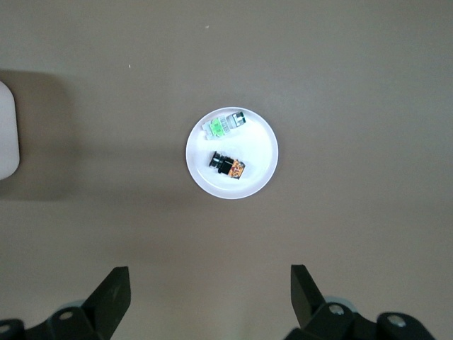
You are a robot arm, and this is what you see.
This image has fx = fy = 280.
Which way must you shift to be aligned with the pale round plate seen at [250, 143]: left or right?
right
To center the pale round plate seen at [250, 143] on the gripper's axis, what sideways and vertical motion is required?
right: 61 mm, then up: 70 mm
